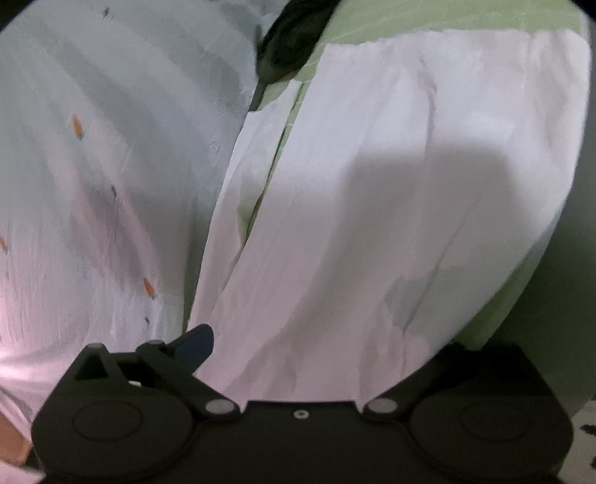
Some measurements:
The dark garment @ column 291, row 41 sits 34.2 centimetres from the camera.
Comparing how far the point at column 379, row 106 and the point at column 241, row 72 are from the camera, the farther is the point at column 241, row 72.
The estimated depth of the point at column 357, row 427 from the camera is 4.9 centimetres.
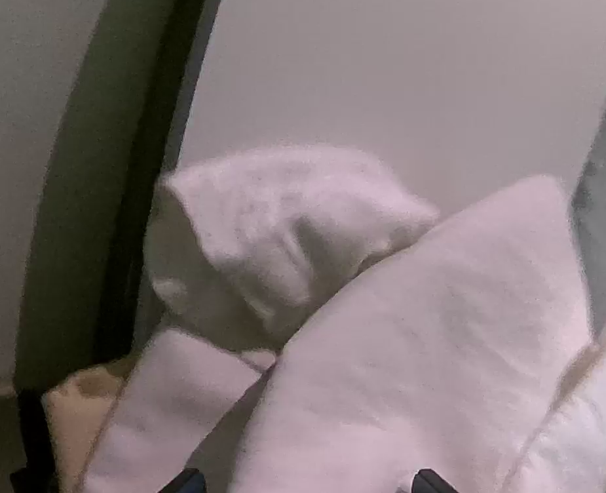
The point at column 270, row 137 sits 29.4 centimetres from the camera.
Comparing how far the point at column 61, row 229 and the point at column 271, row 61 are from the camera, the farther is the point at column 61, row 229.
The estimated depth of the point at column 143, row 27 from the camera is 30.7 centimetres.
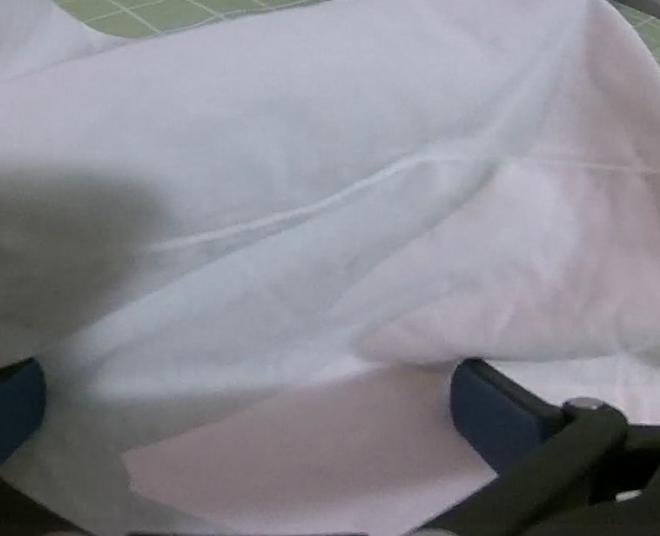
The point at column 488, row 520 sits 6.4 centimetres from the camera.
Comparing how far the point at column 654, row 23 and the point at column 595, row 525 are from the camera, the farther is the point at column 654, row 23.
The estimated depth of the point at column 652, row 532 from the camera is 5.7 centimetres.
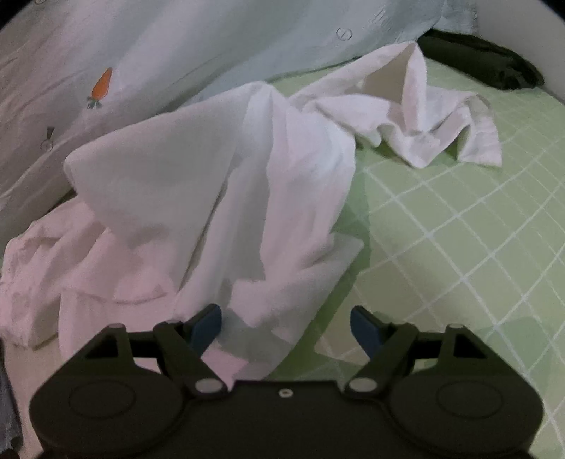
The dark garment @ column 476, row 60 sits 28.9 centimetres from the camera.
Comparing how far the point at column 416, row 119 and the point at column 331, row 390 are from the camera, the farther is the point at column 416, row 119.
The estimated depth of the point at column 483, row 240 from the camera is 15.6 centimetres.
